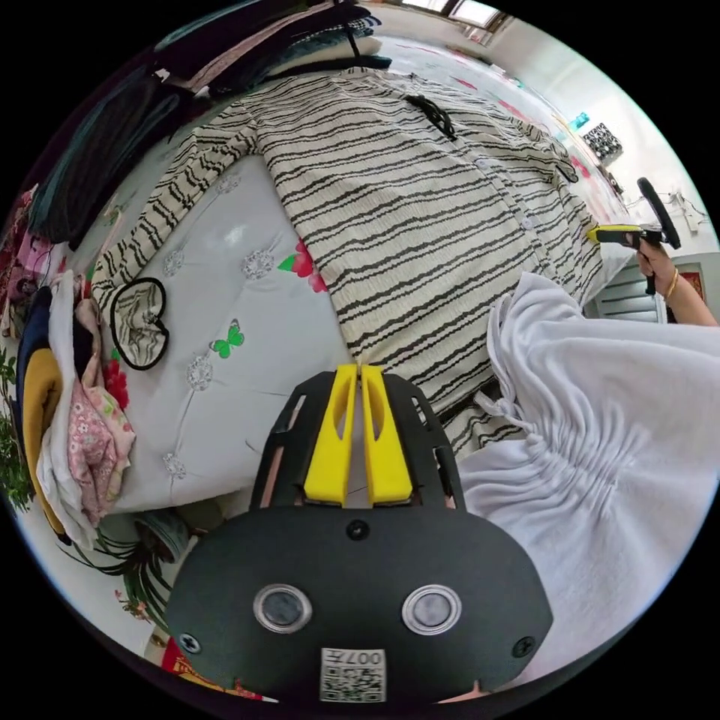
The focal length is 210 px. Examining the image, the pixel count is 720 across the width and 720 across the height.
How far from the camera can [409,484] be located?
0.206ft

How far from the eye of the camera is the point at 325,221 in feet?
0.63

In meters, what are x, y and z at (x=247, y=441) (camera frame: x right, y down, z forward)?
(-0.116, 0.077, 0.187)

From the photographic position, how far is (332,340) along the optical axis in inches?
7.70

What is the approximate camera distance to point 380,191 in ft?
0.64

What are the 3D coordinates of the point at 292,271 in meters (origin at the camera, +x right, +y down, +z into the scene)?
(-0.070, -0.095, 0.194)

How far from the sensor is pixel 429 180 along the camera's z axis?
197 mm

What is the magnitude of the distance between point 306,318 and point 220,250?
0.443 ft

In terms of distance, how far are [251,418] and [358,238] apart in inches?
8.33

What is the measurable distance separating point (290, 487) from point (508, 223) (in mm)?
362

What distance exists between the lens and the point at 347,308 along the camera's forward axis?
0.19 meters

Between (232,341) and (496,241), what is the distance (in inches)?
13.00

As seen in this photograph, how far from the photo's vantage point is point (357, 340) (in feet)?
0.63

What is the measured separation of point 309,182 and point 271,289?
0.14 metres

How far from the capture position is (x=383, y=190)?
196 mm

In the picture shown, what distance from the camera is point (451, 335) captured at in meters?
0.20

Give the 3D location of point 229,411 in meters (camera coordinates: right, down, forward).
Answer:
(-0.132, 0.046, 0.185)

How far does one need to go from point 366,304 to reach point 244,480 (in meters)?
0.23
